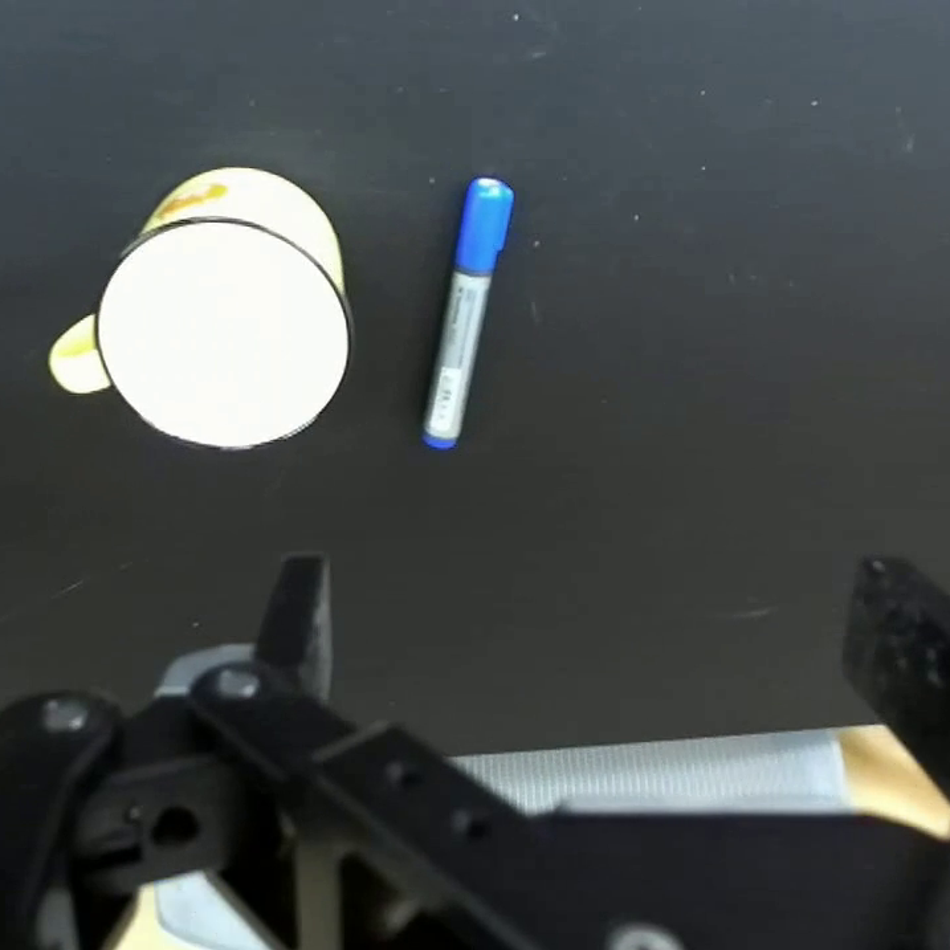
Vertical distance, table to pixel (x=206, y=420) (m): 0.095
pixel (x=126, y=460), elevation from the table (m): 0.000
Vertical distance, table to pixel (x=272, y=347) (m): 0.092
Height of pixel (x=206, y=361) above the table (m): 0.092
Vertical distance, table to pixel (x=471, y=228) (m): 0.017
